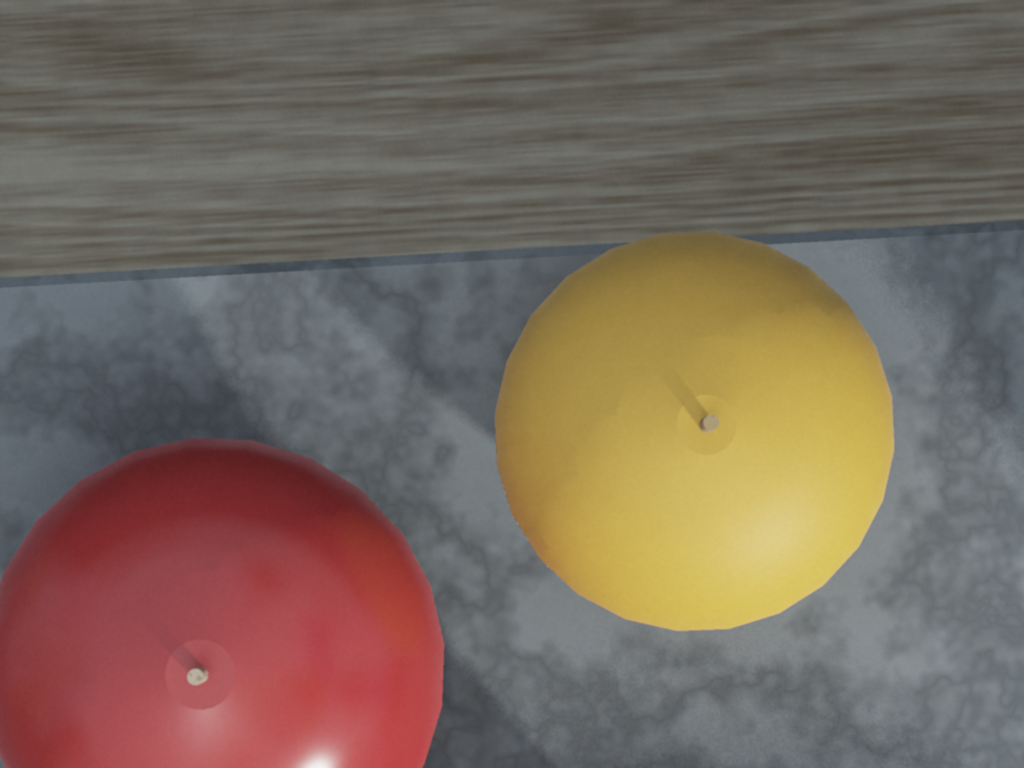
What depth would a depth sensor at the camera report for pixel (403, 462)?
616 millimeters.

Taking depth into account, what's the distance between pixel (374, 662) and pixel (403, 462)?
70 millimeters.

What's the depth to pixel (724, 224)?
1243 millimeters.

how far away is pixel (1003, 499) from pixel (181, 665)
161 millimeters.

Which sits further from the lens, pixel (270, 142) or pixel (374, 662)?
Pixel (270, 142).

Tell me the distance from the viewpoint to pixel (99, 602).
547 millimeters.

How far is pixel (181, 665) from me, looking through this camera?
543 millimeters.

